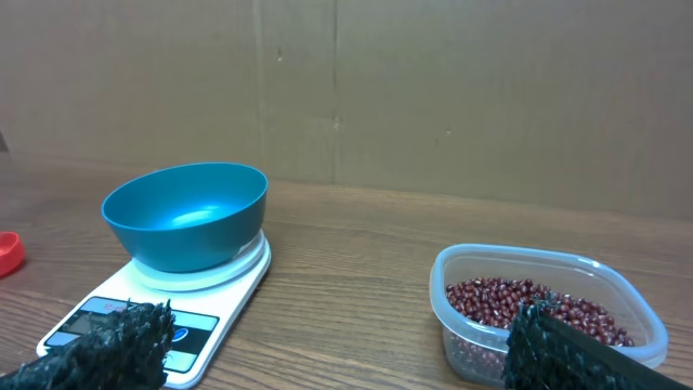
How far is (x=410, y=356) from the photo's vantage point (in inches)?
12.05

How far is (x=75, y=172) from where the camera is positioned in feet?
2.350

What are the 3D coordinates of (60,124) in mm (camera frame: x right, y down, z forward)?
(-620, -151, 760)

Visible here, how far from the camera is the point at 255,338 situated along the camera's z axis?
12.81 inches

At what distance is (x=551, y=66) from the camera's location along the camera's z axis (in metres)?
0.501

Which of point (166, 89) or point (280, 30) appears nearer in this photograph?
point (280, 30)

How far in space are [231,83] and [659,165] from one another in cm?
69.6

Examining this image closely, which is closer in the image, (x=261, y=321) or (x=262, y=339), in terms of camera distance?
(x=262, y=339)

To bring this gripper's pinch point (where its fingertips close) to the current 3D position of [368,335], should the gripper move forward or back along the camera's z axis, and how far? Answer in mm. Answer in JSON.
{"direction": "forward", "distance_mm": 233}

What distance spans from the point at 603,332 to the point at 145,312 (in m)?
0.323

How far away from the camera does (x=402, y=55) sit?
54.5 cm

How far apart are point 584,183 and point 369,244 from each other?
0.362 meters

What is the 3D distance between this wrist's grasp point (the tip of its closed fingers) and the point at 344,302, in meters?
0.284

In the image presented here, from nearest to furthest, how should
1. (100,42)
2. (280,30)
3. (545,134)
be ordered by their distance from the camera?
1. (545,134)
2. (280,30)
3. (100,42)

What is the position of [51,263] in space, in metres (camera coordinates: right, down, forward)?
(-0.362, 0.087, 0.431)

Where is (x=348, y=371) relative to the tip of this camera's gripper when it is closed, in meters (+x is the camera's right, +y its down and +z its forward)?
(0.004, 0.114, 0.199)

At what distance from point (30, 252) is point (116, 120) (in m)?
0.357

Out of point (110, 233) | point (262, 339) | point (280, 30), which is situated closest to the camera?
point (262, 339)

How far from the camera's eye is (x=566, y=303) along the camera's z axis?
305 mm

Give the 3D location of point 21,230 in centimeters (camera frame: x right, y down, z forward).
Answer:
(-46.8, 5.4, 50.6)

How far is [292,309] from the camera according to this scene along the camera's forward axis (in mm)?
359

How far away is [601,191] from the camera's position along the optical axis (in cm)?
54.6

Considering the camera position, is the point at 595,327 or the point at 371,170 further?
the point at 371,170

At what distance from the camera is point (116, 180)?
0.678 m

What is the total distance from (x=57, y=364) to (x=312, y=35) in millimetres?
579

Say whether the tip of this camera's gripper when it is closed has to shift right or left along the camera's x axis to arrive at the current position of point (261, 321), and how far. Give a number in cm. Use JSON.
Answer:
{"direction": "left", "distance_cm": 8.1}

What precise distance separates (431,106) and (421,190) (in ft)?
0.472
